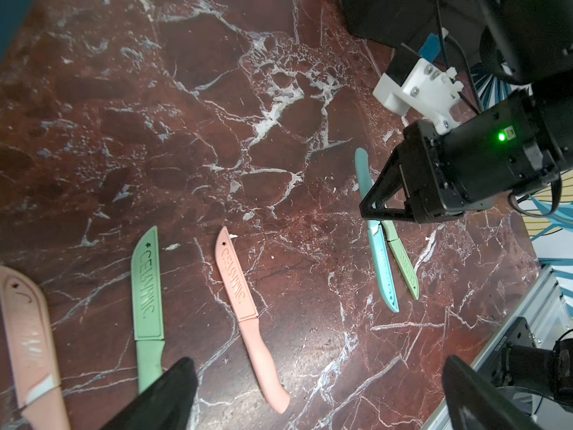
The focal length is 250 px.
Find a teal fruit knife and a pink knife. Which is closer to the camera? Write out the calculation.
Teal fruit knife: pixel (145, 258), depth ~ 20.7 cm
Pink knife: pixel (275, 392), depth ~ 23.2 cm
Depths: 20.7 < 23.2
Closer: teal fruit knife
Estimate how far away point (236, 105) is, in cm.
27.8
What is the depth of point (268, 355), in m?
0.238
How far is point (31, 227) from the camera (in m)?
0.180
